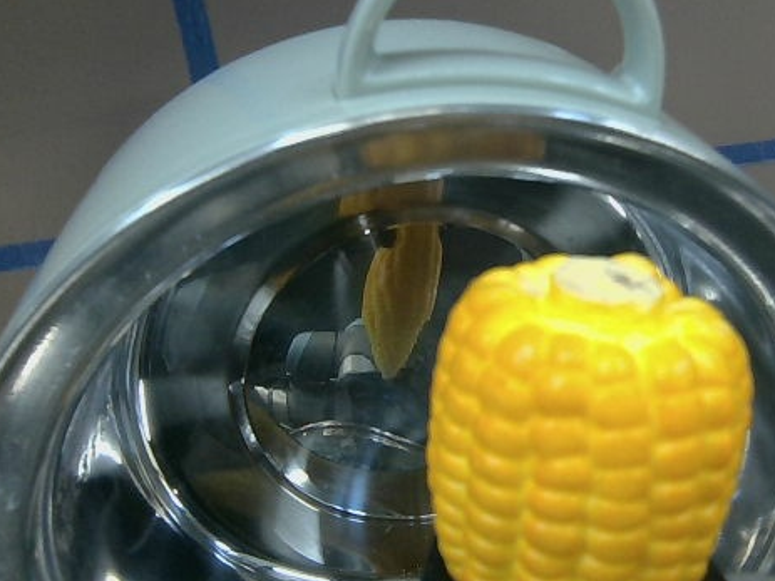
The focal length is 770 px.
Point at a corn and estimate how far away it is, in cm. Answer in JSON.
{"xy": [593, 387], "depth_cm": 10.1}
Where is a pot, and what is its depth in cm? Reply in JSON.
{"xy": [191, 452], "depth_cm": 27.1}
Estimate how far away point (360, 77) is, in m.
0.165
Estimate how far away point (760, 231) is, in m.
0.187
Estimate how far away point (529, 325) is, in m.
0.106
